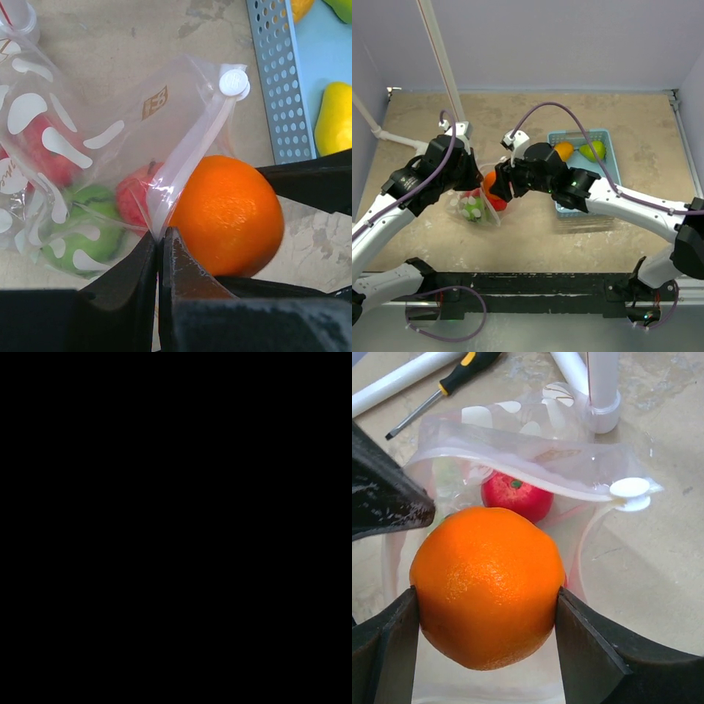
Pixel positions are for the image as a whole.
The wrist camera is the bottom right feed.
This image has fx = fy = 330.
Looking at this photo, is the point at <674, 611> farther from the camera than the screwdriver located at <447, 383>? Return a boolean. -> false
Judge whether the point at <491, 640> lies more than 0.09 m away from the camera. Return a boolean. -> true
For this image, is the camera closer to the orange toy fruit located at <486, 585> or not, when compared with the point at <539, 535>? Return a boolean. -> true
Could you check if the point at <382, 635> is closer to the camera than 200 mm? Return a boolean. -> true
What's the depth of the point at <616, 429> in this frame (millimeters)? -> The point at <616, 429> sits about 369 mm away.
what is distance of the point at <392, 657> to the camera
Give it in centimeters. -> Close to 8.2 cm.
